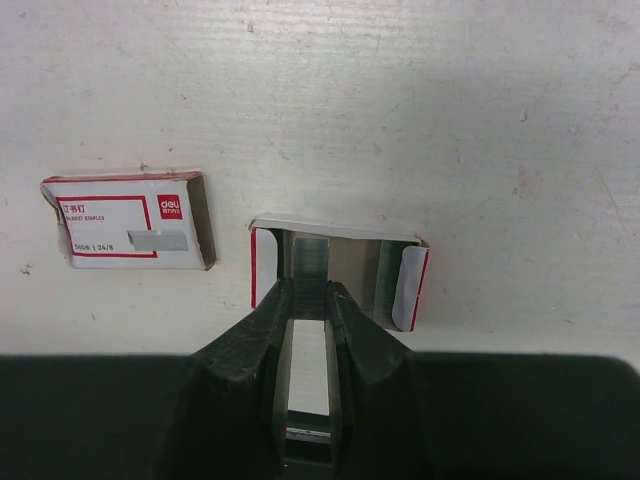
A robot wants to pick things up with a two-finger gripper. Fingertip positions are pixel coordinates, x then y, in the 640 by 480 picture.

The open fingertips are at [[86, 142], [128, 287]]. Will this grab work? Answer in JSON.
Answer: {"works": true}

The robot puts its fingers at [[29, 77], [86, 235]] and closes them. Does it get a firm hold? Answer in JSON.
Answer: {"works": false, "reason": "finger_hits_object"}

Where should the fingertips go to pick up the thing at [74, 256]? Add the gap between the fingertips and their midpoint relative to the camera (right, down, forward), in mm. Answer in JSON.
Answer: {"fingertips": [[118, 146], [149, 281]], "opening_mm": 61, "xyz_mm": [-79, -9, 168]}

